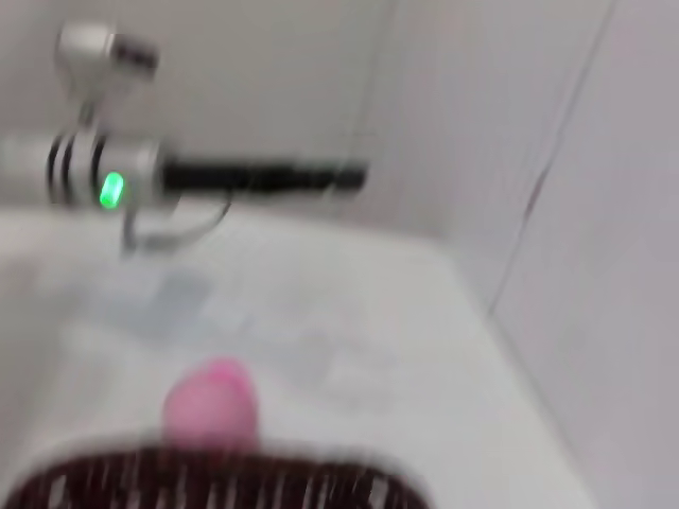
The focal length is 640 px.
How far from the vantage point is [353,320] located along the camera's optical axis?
63.9 cm

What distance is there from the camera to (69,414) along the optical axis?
445 millimetres

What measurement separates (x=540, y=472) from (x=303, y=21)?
2.477 feet

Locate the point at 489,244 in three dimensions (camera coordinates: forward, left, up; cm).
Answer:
(73.6, -16.4, 1.3)

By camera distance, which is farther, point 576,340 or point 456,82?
point 456,82

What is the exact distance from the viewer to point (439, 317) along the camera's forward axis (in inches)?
27.04

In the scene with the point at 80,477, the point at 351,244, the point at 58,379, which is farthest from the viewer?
the point at 351,244

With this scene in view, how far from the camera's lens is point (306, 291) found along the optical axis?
0.669 m

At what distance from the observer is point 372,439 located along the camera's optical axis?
1.621ft

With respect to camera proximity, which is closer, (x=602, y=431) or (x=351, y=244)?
(x=602, y=431)

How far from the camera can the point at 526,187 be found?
0.670 m

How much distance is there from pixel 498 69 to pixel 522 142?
129mm

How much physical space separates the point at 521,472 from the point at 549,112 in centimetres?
34.9

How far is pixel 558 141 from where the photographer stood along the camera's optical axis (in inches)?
24.54

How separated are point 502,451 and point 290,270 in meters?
0.293

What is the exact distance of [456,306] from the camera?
717 millimetres

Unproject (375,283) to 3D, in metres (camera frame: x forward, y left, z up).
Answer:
(0.720, -0.032, -0.031)

